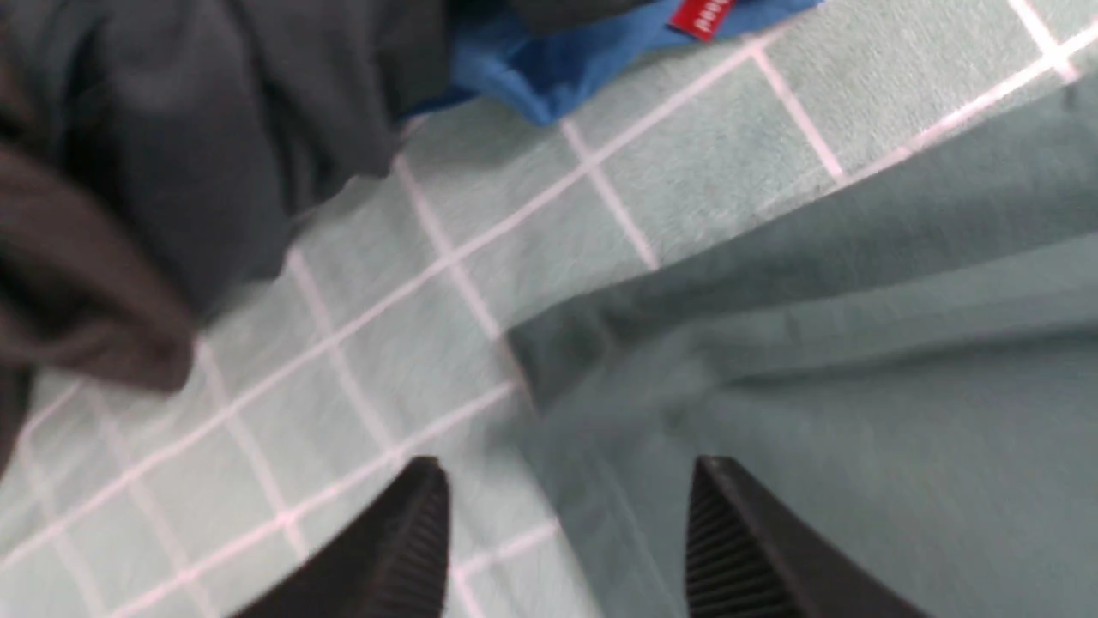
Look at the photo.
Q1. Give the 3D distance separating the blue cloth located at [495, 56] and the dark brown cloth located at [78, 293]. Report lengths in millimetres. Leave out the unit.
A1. 121

